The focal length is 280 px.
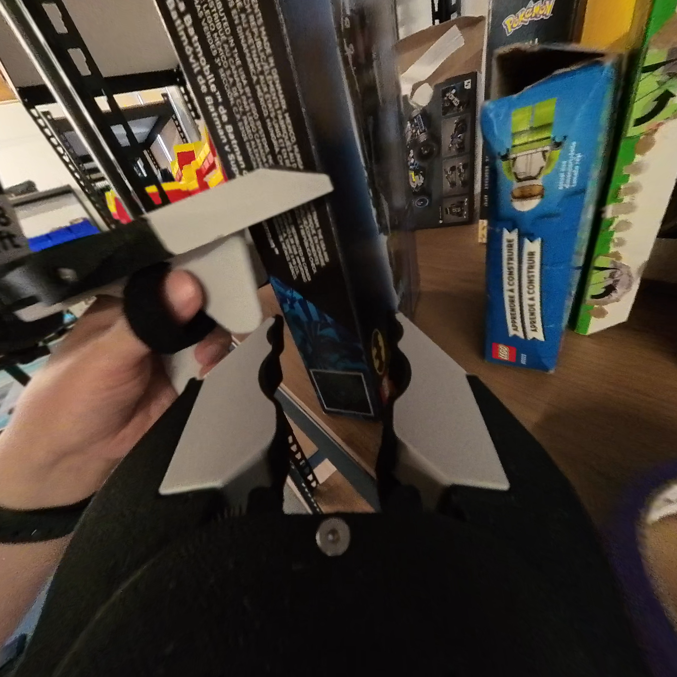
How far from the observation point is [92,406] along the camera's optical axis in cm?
12.8

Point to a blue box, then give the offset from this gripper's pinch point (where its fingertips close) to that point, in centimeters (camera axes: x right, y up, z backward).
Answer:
(542, 219), offset (10.1, 4.5, 1.4)

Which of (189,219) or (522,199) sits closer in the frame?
(189,219)

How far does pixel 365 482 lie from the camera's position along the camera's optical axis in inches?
7.13

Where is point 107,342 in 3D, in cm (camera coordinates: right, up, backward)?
(-10.1, -0.2, -12.4)

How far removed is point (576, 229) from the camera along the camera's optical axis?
0.441 ft

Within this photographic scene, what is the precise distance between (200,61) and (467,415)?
0.149 metres

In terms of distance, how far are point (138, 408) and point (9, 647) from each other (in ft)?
1.494

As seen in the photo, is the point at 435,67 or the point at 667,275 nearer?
the point at 667,275

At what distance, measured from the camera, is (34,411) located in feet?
0.407

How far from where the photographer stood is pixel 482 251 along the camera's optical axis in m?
0.370

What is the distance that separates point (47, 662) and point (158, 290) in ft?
0.357

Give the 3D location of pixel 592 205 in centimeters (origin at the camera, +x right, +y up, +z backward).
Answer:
(12.9, 6.8, -14.5)

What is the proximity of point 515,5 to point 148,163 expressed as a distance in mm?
395

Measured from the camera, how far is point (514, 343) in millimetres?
187

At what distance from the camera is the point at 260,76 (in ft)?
0.324

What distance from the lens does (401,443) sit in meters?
0.071

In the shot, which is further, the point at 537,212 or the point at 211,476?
the point at 537,212
